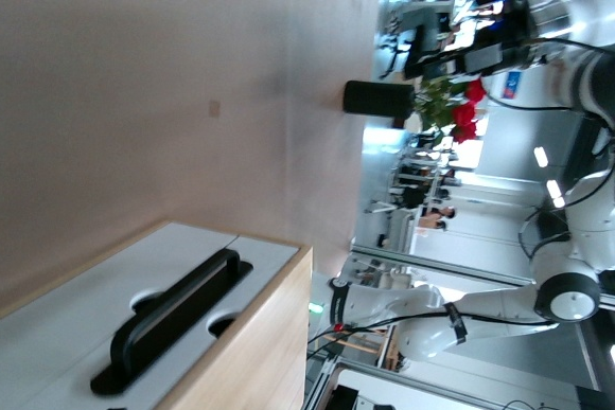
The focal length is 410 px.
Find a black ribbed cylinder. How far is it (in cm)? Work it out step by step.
Location: (378, 100)
Opposite edges: (343, 96), (413, 102)
Size in pixels = sqrt((413 - 343)**2 + (102 - 96)**2) = 70 px
Real size ~ 20.1 cm
Depth = focal length * real size / size in pixels = 410 * 20.1 / 70 = 117.7 cm
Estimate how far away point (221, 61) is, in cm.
59.0
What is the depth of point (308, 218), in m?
1.15
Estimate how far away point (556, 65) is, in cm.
73.6
